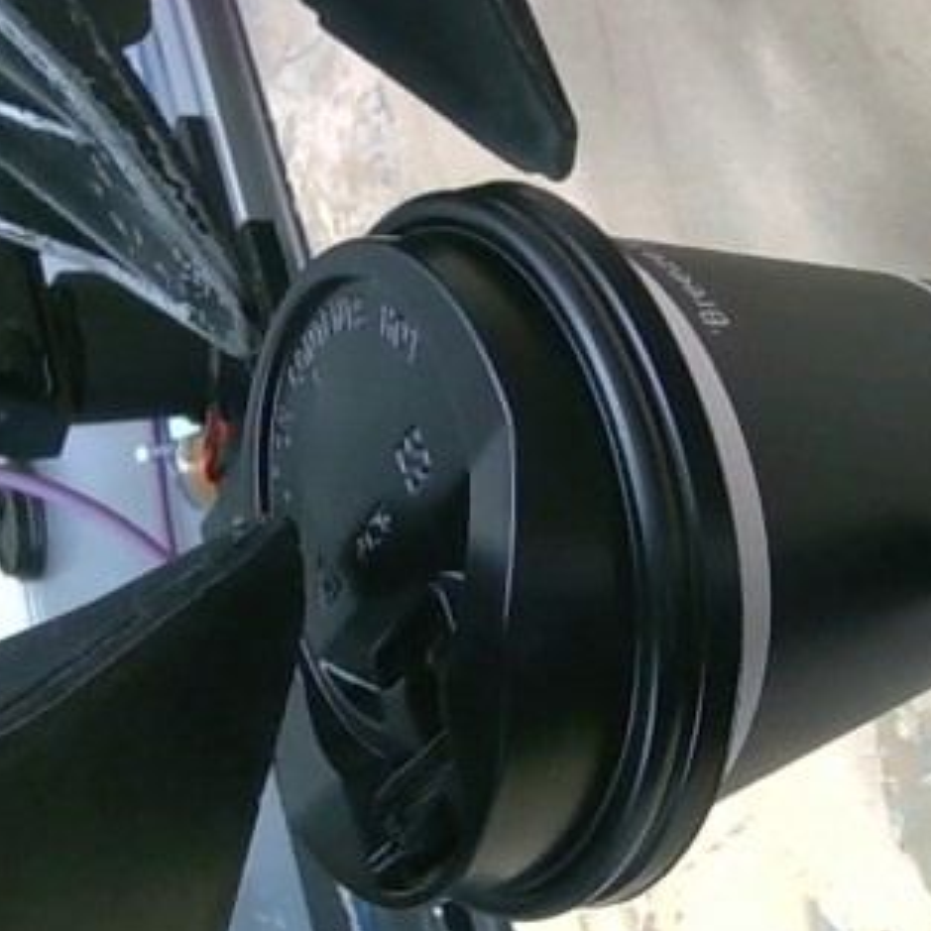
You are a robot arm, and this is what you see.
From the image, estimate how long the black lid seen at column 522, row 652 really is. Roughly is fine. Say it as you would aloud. Eight centimetres.
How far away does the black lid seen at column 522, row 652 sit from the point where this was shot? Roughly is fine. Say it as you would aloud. Eleven centimetres.
